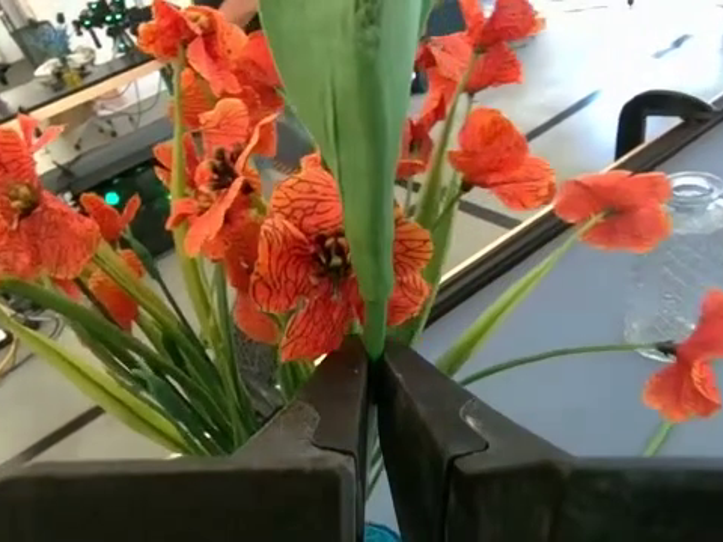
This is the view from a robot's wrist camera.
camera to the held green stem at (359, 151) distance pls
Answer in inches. About 3.4 inches from the camera.
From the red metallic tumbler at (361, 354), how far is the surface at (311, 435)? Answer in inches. No red metallic tumbler in view, so I can't say.
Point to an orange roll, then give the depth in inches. The camera can't see the orange roll from here.
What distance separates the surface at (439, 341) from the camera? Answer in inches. The surface at (439, 341) sits about 17.8 inches away.
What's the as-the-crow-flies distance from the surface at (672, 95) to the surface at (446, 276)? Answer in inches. It comes to 14.9 inches.
